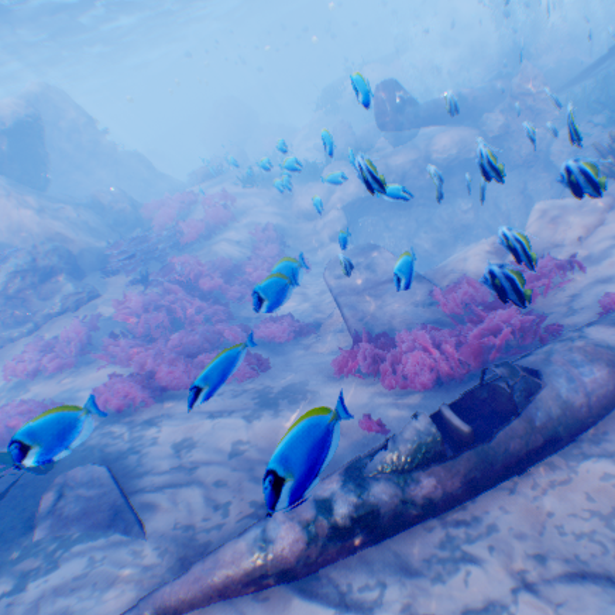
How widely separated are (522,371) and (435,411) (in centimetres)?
120

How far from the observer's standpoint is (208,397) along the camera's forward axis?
3.36m

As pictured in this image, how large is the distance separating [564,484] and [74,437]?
5.02 m

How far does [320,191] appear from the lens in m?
20.1

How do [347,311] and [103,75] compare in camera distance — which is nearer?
[347,311]

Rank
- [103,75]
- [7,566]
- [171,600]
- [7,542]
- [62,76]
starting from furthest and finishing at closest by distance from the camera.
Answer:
[103,75], [62,76], [7,542], [7,566], [171,600]

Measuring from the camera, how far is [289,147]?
31788 mm

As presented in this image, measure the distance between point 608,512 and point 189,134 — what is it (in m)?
60.8

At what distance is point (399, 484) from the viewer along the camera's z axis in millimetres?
4935

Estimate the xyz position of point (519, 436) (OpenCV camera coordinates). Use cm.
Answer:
(259, 157, 522)

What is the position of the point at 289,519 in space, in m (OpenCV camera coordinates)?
(-0.17, 2.26, 4.79)

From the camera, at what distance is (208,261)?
1558cm

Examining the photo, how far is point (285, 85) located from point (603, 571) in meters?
59.5

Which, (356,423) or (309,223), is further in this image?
(309,223)

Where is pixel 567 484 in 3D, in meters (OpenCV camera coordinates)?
(3.04, 2.06, 4.93)

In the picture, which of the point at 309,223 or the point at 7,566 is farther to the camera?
the point at 309,223

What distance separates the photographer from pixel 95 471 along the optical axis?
6.47 m

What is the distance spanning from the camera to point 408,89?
31.6 meters

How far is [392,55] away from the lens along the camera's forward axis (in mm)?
39147

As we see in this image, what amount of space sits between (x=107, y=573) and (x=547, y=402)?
5.41 metres

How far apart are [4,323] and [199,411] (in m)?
9.09

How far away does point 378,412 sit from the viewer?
701 cm

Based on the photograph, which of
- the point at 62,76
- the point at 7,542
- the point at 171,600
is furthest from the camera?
the point at 62,76
